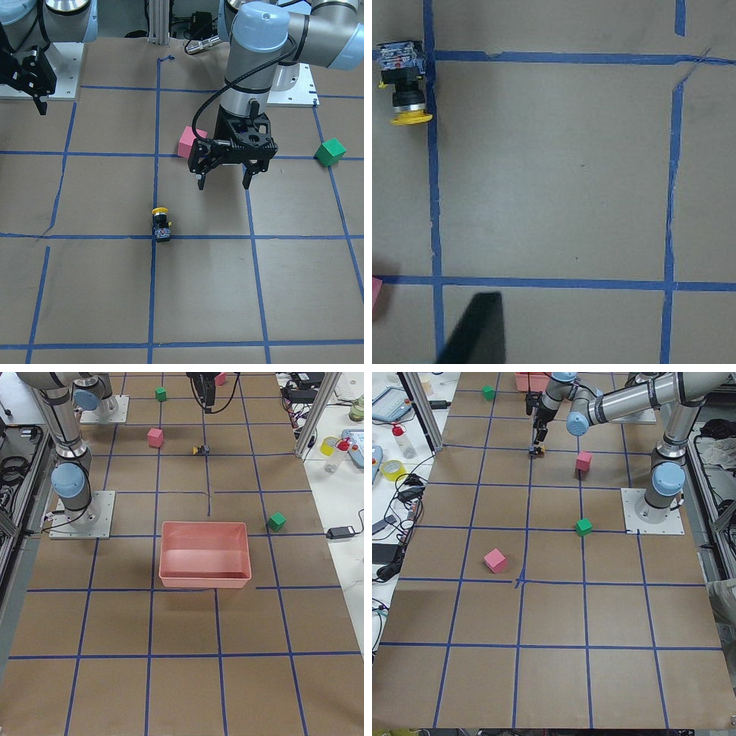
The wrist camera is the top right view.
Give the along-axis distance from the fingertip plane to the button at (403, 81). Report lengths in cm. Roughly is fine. 33 cm
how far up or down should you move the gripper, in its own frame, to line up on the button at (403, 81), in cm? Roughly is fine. up: 5 cm
